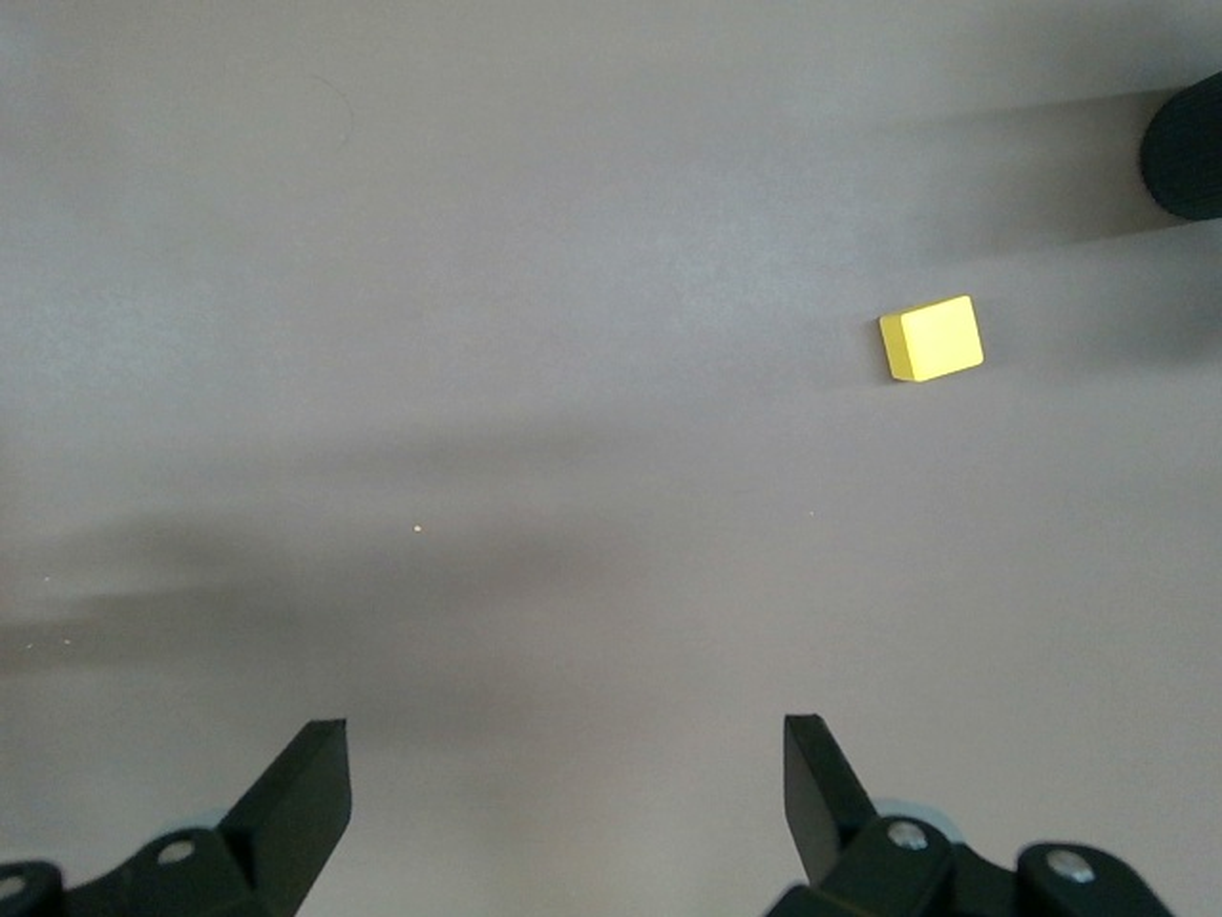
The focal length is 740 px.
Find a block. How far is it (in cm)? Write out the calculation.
Position in the image: (930, 342)
Endpoints: (922, 306), (942, 376)
Apparent size = √((942 − 922)² + (376 − 306)²) = 73 px
Actual size ≈ 5.1 cm
Depth = focal length × actual size ÷ apparent size = 740 × 5.1 ÷ 73 = 51.7 cm
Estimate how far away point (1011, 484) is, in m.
0.574
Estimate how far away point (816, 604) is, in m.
0.591
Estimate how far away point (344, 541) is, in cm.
59.3
